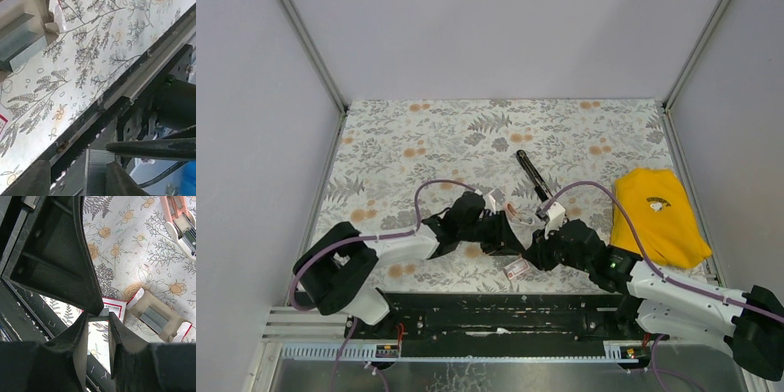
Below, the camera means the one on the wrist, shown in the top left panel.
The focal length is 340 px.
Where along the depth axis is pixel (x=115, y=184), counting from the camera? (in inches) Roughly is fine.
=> 4 in.
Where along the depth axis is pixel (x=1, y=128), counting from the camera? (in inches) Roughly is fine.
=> 8 in.
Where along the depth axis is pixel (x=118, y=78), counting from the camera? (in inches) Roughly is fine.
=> 14 in.
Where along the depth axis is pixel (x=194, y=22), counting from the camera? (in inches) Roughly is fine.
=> 20 in.
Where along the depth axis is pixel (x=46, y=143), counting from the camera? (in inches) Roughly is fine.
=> 11 in.
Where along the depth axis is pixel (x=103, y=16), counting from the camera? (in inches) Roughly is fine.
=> 11 in.
